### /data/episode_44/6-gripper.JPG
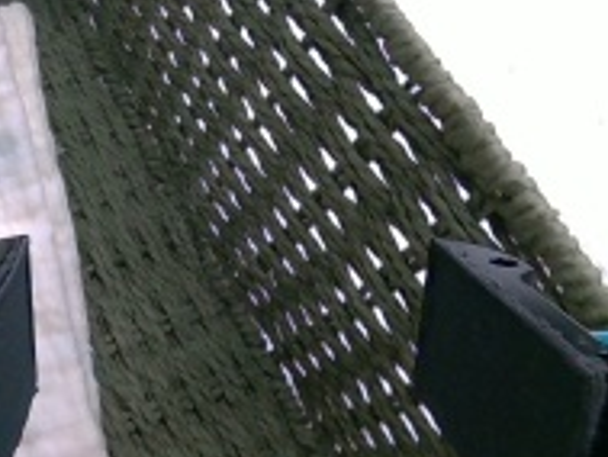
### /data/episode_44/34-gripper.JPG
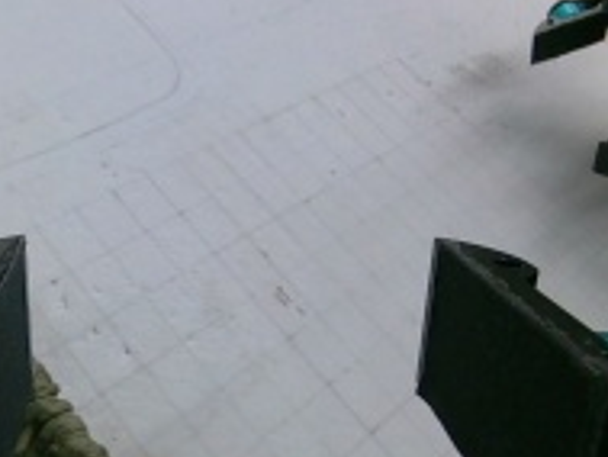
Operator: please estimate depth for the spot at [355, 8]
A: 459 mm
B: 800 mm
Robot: A: 459 mm
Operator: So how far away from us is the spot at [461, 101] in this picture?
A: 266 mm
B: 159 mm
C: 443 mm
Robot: C: 443 mm
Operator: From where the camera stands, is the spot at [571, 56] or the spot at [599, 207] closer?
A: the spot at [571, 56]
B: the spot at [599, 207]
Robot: B: the spot at [599, 207]
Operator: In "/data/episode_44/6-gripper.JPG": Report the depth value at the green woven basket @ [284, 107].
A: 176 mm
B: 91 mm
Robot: A: 176 mm
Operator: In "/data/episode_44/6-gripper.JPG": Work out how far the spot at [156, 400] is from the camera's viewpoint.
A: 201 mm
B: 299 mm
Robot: A: 201 mm
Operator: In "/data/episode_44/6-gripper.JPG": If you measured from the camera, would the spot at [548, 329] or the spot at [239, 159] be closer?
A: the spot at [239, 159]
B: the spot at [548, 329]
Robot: B: the spot at [548, 329]
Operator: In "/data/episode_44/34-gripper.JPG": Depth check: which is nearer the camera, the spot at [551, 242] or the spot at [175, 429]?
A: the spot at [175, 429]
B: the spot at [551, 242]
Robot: A: the spot at [175, 429]
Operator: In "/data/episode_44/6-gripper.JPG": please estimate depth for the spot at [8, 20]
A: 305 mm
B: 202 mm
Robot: B: 202 mm
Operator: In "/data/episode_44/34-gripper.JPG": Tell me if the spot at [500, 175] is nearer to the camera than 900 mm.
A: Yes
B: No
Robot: A: Yes
